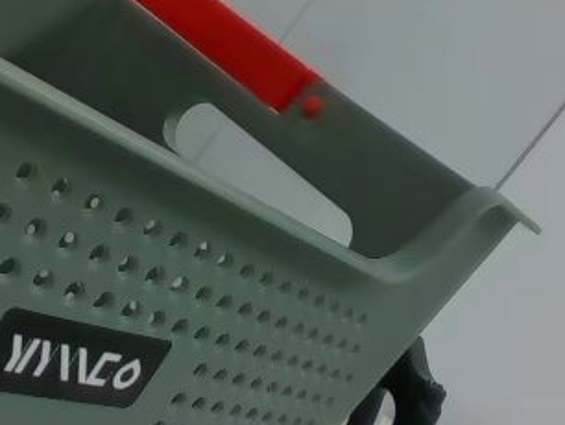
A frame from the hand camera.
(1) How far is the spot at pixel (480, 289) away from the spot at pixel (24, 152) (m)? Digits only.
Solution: 0.802
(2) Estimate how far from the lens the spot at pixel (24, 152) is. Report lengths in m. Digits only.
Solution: 0.212
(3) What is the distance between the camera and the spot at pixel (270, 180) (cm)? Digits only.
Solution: 73.3
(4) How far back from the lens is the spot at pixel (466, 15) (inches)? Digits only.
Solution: 30.6
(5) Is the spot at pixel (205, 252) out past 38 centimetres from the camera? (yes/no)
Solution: No.
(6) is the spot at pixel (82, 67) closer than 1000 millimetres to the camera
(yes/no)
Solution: Yes.
